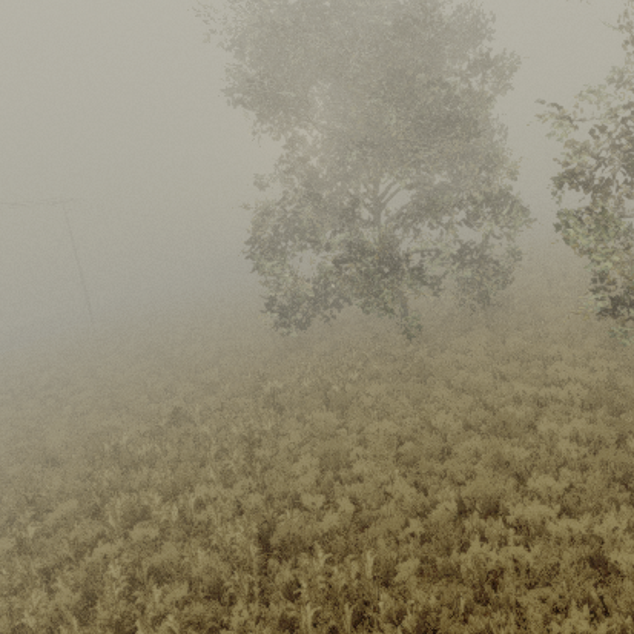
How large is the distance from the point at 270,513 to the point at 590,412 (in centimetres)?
667

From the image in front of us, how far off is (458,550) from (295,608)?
2.44m

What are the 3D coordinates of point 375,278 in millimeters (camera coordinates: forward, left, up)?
(15848, -1975, 1310)

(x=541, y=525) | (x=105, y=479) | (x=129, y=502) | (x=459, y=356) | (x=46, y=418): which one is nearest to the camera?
(x=541, y=525)

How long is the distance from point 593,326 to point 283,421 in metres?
9.73

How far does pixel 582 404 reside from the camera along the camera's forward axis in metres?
10.5

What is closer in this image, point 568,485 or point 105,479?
point 568,485

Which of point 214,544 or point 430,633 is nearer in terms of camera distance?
point 430,633

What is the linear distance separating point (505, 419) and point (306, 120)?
13.9 metres

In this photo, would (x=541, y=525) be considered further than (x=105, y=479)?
No

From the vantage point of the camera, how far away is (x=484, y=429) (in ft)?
34.4

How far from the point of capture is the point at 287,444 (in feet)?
39.9

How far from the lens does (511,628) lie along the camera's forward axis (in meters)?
5.79

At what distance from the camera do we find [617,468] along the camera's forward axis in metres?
7.54

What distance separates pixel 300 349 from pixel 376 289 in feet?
16.9

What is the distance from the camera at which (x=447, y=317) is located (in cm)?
1935

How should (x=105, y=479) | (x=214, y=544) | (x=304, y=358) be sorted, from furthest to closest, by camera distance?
(x=304, y=358), (x=105, y=479), (x=214, y=544)

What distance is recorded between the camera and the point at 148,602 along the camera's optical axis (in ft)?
25.4

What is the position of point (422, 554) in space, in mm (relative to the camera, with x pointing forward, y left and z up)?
(7350, -1575, -3368)

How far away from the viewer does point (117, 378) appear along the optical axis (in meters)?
22.9

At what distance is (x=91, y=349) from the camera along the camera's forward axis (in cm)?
3336

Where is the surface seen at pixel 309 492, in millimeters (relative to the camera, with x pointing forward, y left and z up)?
(9810, 66, -3242)

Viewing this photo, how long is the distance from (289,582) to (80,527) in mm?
5315
